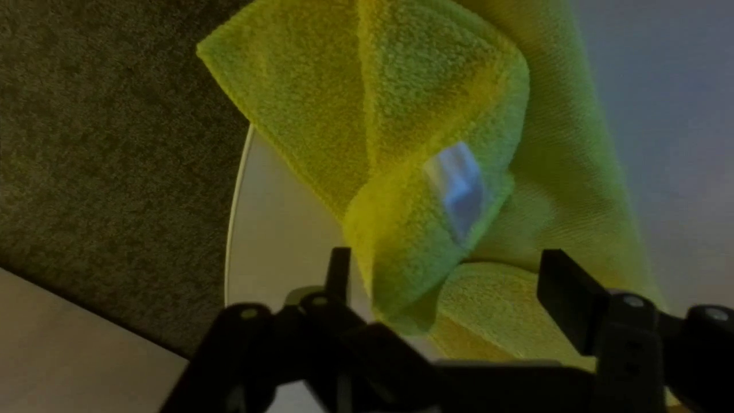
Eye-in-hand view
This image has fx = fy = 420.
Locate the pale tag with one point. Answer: (459,189)
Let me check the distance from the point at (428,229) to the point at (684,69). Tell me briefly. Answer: Close to 12.3 cm.
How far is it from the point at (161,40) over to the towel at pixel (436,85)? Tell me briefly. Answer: ~105.3 cm
